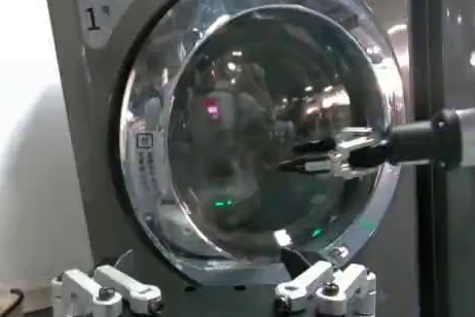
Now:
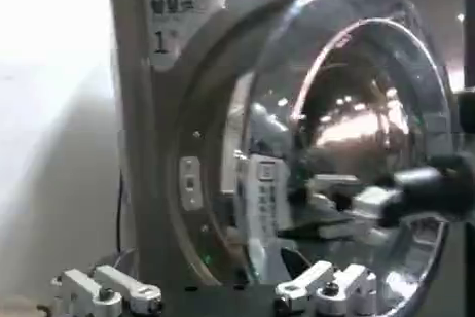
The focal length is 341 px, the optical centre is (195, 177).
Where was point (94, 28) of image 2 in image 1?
hidden
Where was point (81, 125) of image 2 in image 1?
[53, 111]
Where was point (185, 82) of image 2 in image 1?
[121, 59]
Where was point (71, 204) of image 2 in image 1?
[47, 191]
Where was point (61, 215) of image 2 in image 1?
[38, 202]
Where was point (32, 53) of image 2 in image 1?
out of view
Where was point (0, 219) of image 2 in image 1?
out of view
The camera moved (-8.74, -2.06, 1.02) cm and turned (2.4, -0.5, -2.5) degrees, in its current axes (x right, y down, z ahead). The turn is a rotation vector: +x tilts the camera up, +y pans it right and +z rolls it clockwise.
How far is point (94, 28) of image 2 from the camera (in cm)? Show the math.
In image 1: hidden, so can't triangulate
Estimated depth ≈ 134.0 cm
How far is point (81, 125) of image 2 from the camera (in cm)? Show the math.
In image 1: (53, 111)
Lens distortion: small
Corrected for the turn = (53, 111) rotated by (-2.4, 0.5, 2.5) degrees = (60, 120)
Disparity in x = 60 − 81 = -21 px
Pixels from centre = 60 − 195 = -135 px
Depth = (focal length × move right − pixels from centre × move ahead) / disparity = (341 × (-8.74) − (-135) × 1.02) / (-21) = (-2980.34 − (-137.7)) / (-21) = -2842.64 / (-21) = 135.4 cm
